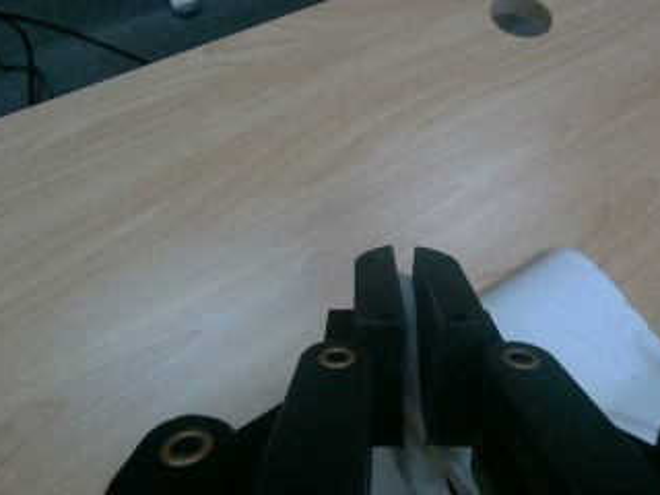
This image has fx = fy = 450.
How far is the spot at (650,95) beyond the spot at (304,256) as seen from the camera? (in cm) 4.9 cm
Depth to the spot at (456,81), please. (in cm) 31.7 cm
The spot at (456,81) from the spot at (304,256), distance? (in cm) 17.4 cm
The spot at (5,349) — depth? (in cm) 24.2 cm
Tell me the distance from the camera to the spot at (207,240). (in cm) 26.7 cm
